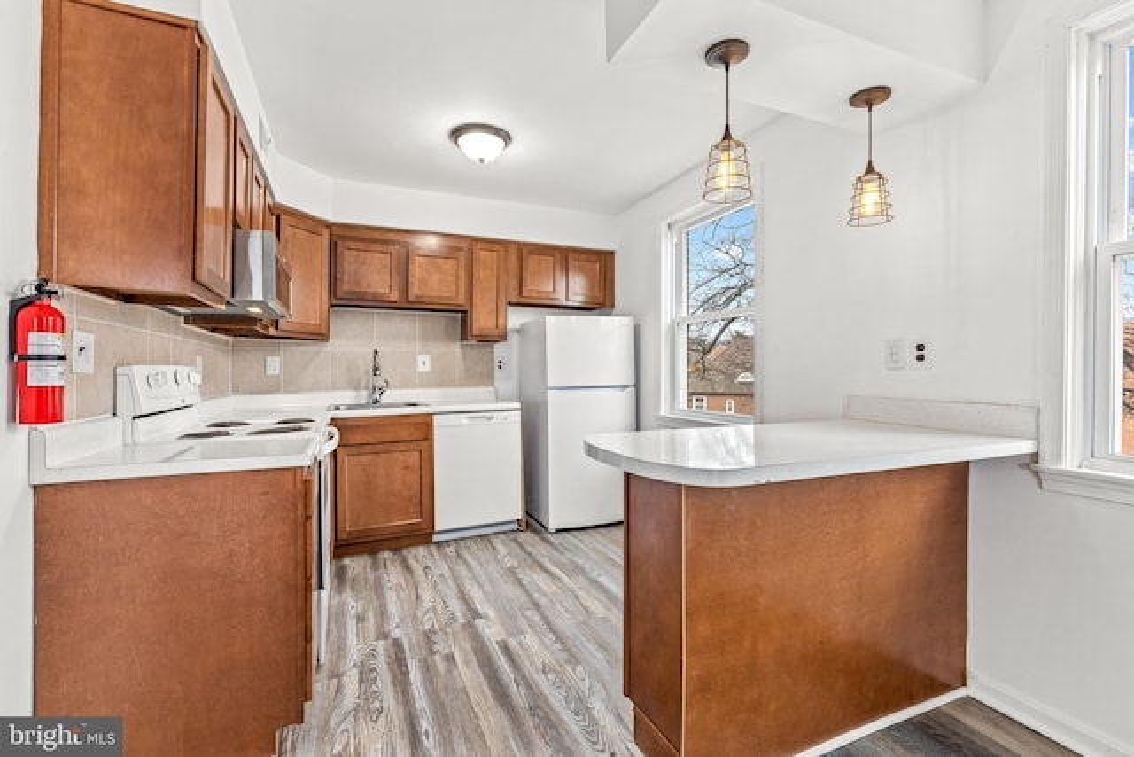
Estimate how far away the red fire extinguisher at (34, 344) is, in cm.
113.7
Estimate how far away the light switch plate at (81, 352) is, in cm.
140.7
